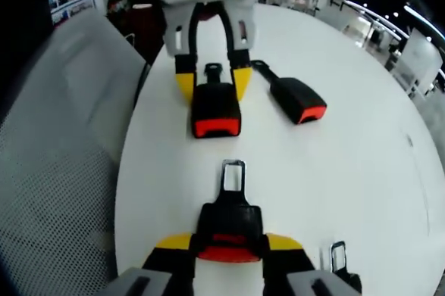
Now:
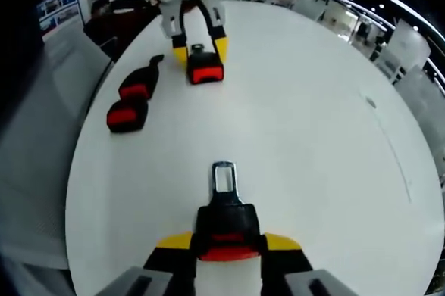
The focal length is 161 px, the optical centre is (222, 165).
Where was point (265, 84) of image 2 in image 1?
[347, 130]
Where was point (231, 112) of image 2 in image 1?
[330, 170]
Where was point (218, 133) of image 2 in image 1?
[324, 199]
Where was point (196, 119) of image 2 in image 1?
[301, 180]
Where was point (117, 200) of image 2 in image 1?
[216, 285]
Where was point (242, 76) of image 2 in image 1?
[326, 116]
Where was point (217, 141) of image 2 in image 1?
[324, 209]
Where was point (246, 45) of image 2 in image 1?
[311, 69]
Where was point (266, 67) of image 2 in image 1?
[340, 105]
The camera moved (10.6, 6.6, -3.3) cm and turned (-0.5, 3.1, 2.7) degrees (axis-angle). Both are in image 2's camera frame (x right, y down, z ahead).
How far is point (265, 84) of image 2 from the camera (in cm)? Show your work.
Same point in image 1: (347, 130)
Lens distortion: too large to triangulate
Depth by eye ~ 22.6 cm
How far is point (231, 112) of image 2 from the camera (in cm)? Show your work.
Same point in image 1: (330, 170)
Lens distortion: too large to triangulate
Depth by eye ~ 19.6 cm
